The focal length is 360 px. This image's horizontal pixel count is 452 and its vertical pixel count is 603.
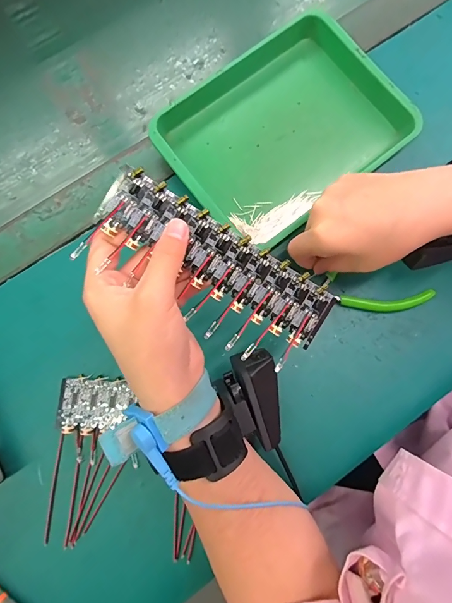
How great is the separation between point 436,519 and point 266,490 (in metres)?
0.100

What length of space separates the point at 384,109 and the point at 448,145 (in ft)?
0.247

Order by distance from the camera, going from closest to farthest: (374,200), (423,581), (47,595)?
(423,581), (374,200), (47,595)

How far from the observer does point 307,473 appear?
0.299 meters

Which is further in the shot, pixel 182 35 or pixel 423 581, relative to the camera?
pixel 182 35

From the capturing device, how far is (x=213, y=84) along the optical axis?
13.47 inches

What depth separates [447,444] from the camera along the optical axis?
28.7 cm

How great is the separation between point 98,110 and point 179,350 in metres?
0.296

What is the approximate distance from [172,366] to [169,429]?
0.036m

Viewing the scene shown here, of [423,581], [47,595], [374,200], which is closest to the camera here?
[423,581]

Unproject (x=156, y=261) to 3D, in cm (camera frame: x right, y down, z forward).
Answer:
(-4.0, -2.3, 20.5)

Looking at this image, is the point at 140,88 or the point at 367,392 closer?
the point at 367,392

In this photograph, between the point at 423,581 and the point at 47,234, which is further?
the point at 47,234

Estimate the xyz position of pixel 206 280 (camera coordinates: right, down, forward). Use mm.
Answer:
(-13, -14, 235)

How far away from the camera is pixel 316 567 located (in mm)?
251

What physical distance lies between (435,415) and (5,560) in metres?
0.412

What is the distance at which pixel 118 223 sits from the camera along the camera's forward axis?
0.730 feet

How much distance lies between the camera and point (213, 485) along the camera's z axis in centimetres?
22.4

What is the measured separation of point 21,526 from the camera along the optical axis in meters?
0.304

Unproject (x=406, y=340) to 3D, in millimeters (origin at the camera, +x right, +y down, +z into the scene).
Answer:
(161, 34, 321)

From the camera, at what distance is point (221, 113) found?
342mm

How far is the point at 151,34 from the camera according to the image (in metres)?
0.376

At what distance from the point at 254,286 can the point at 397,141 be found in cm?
22.2
